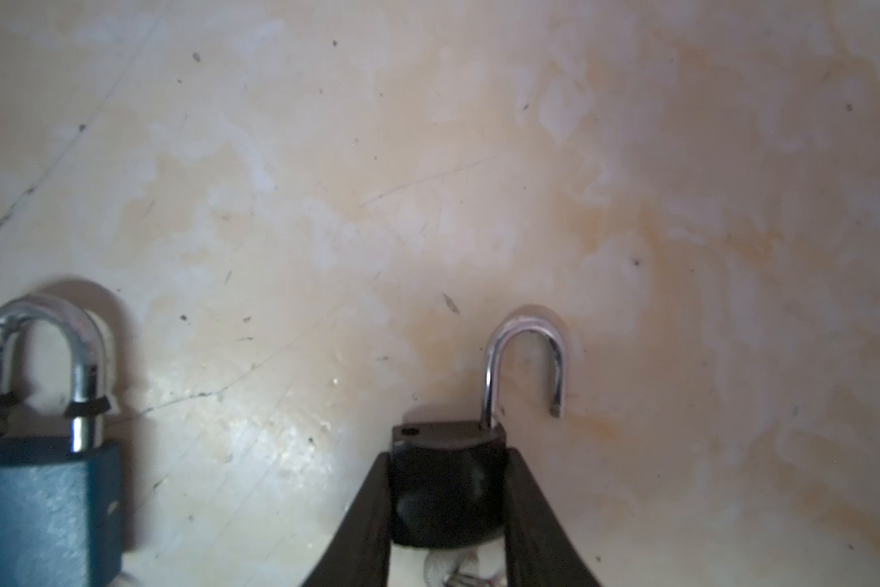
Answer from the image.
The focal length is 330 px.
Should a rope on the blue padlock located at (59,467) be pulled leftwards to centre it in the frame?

no

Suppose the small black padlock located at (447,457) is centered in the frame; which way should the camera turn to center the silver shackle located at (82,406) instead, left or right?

left

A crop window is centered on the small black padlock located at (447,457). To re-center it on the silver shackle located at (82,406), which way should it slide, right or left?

left

